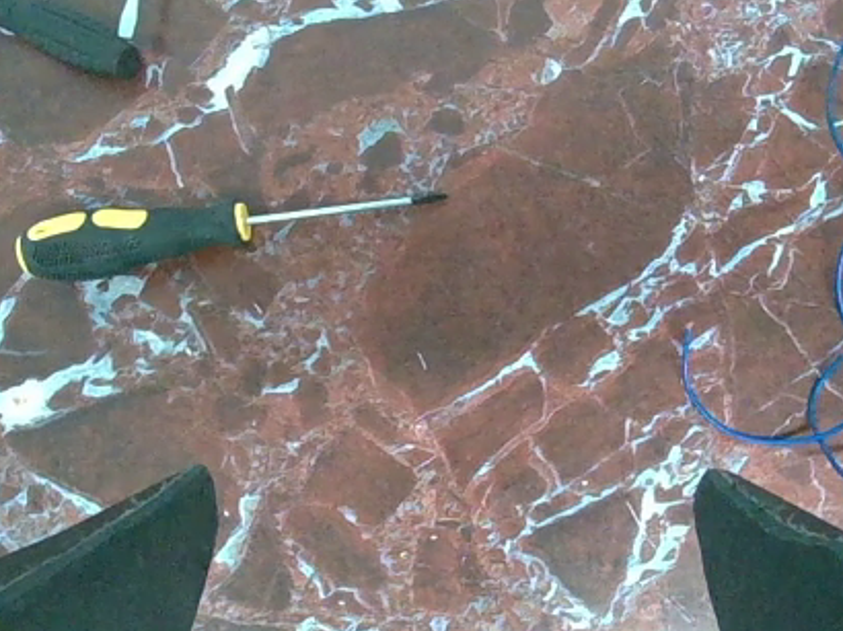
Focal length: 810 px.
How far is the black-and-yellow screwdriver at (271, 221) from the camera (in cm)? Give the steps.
True size ≈ 15.6 cm
Endpoints: (16, 253), (441, 200)
Apparent size = √((441 - 16)² + (253 - 200)²) = 428 px
Distance = focal length × true size / apparent size = 810 × 15.6 / 428 = 29.5 cm
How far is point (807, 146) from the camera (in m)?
0.292
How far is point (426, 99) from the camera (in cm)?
30.6
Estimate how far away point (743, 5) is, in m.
0.298
